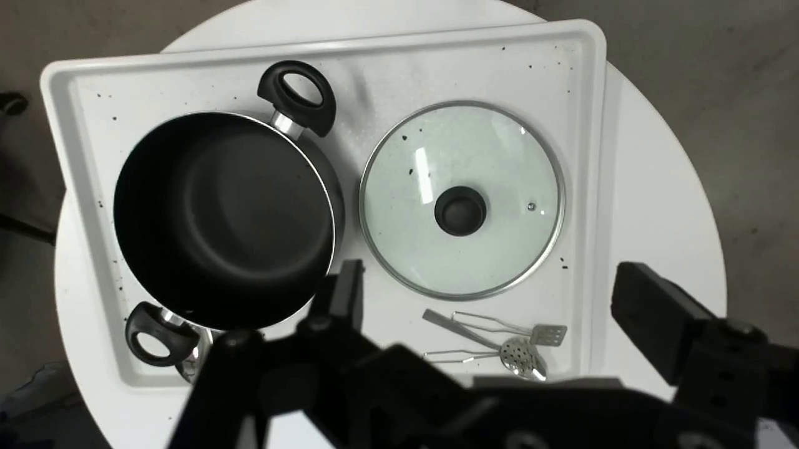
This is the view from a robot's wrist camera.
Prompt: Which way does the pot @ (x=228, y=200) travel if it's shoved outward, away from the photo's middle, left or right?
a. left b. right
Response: a

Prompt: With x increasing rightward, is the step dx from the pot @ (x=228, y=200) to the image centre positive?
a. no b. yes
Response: b

